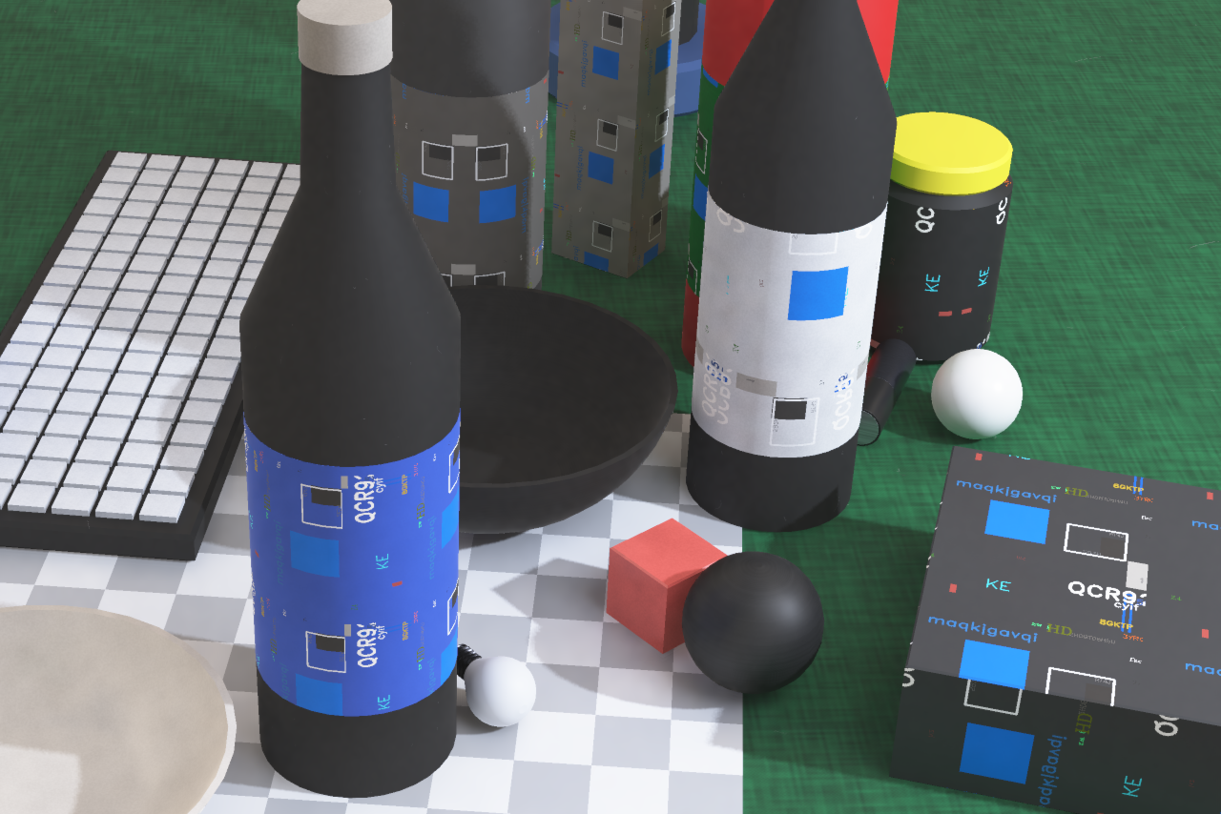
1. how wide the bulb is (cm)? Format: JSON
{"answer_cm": 2.8}
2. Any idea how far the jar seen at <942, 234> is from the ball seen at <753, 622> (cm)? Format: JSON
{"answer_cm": 29.1}
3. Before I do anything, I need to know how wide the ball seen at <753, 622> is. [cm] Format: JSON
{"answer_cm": 5.5}
